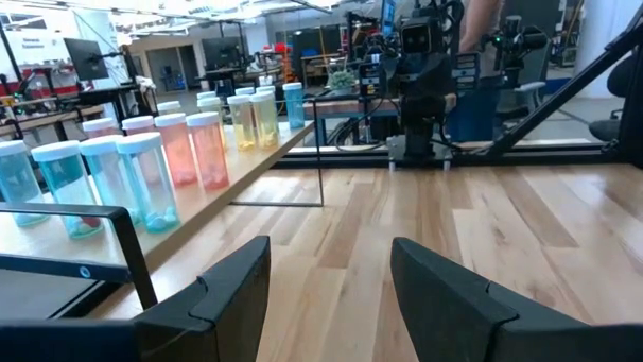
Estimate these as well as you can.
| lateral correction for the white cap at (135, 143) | Left. |
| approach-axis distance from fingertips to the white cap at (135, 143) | 107 millimetres. |
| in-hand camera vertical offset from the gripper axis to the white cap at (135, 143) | 13 millimetres up. |
